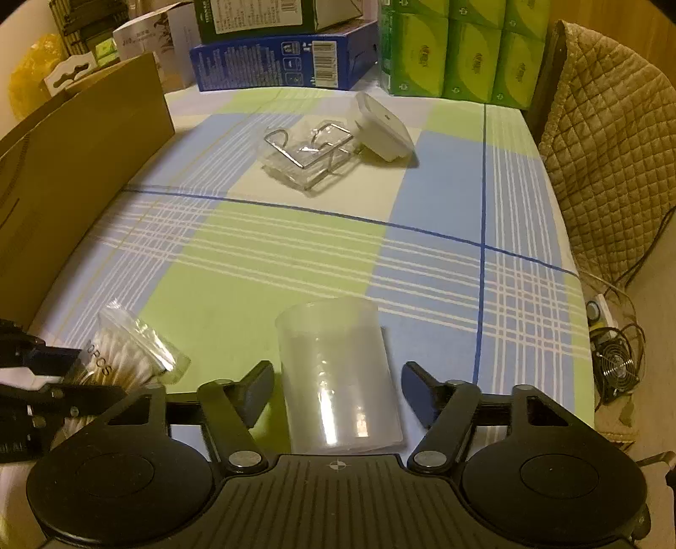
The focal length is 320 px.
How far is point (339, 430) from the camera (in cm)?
11.4
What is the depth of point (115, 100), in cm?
23.2
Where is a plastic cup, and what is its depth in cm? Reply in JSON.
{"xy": [338, 375], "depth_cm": 12.4}
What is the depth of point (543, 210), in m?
0.247
